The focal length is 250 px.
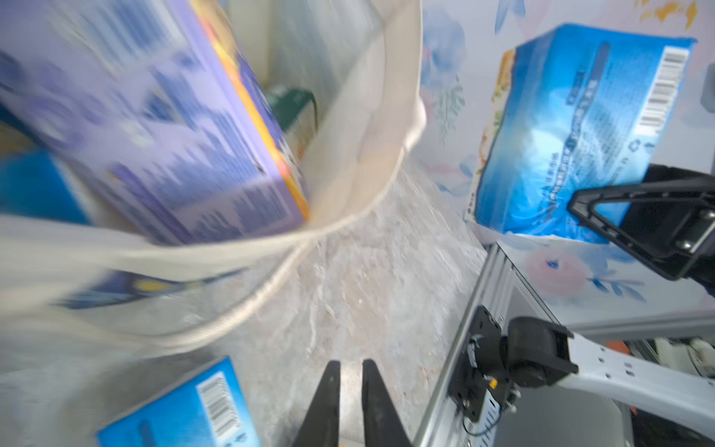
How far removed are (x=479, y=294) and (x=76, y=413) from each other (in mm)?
608

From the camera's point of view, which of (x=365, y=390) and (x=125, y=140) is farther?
(x=125, y=140)

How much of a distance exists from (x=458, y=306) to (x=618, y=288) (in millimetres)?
414

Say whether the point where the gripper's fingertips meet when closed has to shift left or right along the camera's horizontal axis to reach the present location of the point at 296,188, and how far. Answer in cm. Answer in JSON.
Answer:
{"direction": "left", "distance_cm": 3.7}

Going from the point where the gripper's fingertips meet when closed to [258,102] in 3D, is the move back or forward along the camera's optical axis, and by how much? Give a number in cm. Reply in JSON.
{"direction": "forward", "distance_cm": 4.1}

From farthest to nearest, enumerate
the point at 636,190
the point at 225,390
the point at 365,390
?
the point at 225,390 > the point at 636,190 > the point at 365,390

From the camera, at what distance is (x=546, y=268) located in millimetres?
648

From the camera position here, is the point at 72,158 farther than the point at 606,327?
No

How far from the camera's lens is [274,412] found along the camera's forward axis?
27.9cm

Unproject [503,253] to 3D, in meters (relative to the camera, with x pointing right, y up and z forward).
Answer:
(0.400, -0.063, 0.662)

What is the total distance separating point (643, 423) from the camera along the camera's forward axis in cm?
68.9

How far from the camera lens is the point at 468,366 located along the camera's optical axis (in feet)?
1.456

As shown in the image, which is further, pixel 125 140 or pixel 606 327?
pixel 606 327

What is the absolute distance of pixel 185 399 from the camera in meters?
0.199

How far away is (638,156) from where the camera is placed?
6.74 inches

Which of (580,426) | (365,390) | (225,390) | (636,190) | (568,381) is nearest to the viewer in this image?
(365,390)

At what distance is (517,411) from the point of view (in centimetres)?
47.3

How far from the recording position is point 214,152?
13.4cm

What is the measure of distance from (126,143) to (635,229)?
0.328 metres

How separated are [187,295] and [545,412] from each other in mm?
685

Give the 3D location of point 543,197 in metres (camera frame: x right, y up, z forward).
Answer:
(0.137, 0.020, 0.179)

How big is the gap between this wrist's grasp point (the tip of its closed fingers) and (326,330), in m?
0.263

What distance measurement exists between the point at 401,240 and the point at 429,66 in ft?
1.264

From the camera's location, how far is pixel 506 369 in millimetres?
403

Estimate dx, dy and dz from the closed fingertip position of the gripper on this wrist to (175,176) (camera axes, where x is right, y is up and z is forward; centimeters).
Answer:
(-9.6, 7.7, 4.1)

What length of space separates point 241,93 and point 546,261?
76.8cm

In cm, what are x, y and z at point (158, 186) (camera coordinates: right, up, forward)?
(-10.7, 2.2, 13.8)
